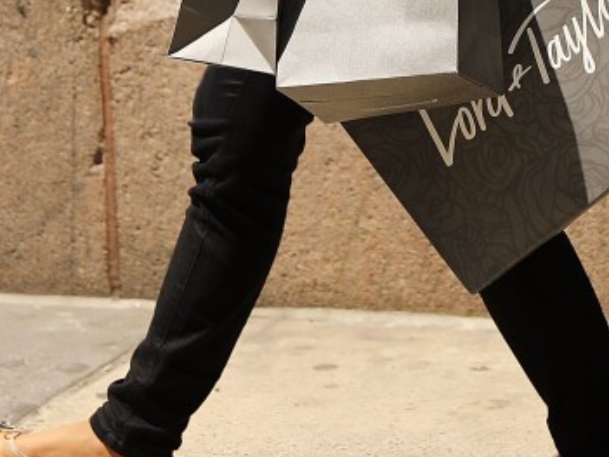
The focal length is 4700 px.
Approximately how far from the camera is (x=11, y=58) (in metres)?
10.3

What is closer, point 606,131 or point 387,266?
point 606,131

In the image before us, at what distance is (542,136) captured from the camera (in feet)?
20.9

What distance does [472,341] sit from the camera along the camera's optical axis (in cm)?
956

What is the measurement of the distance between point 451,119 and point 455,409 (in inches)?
89.1

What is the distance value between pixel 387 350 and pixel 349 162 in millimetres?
495

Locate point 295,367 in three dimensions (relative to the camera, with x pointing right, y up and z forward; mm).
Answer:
(-17, -276, 9351)

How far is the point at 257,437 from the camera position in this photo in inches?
337

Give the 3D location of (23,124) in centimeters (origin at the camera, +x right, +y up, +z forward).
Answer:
(-62, 23, 1031)

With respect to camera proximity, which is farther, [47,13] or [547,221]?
[47,13]

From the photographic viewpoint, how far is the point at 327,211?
9.90m

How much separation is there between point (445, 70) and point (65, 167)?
4.37m

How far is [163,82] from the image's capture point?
10002mm

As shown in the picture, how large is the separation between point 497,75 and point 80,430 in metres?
1.58

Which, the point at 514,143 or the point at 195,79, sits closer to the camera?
the point at 514,143

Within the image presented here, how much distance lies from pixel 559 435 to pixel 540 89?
92 cm

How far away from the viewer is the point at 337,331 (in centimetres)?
980

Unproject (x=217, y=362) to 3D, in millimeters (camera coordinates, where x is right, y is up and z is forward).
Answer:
(-137, -210, 7407)

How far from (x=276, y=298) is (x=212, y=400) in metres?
1.13

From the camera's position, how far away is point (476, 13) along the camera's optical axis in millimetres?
6134

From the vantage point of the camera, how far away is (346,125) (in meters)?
6.76
